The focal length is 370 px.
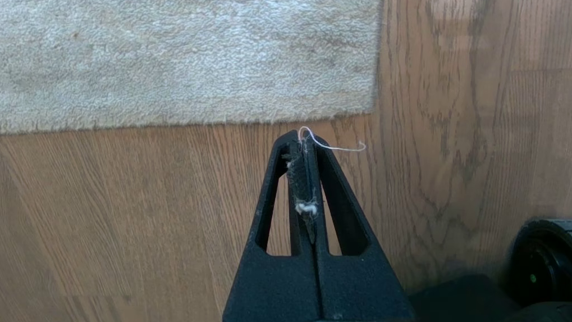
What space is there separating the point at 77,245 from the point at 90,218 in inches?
2.30

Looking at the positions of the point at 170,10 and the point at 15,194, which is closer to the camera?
the point at 170,10

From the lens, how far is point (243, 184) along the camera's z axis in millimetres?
489

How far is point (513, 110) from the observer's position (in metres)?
0.447

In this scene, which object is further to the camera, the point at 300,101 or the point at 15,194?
the point at 15,194

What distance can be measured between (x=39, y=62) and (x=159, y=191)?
0.212 m

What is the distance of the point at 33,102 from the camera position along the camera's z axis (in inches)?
17.19

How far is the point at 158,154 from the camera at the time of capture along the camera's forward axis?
0.470 meters

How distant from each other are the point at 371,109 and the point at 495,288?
296 mm

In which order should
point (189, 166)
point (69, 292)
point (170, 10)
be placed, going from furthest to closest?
point (69, 292) > point (189, 166) > point (170, 10)

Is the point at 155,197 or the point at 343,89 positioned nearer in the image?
the point at 343,89

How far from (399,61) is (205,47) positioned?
0.727 feet

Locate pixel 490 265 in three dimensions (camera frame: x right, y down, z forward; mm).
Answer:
(295, 152, 541)

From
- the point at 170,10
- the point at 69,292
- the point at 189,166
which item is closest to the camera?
the point at 170,10

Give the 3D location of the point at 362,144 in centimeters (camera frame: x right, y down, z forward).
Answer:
(9.6, -2.1, 46.7)

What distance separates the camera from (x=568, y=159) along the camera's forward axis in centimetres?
47.2

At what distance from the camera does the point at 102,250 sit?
537 mm

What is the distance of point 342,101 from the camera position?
421mm

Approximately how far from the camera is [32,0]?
39.0cm

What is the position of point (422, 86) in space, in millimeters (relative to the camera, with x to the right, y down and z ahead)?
(160, -87, 437)

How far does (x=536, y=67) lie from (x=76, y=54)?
1.731ft

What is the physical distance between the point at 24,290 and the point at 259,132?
0.480 meters

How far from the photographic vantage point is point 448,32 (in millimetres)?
412
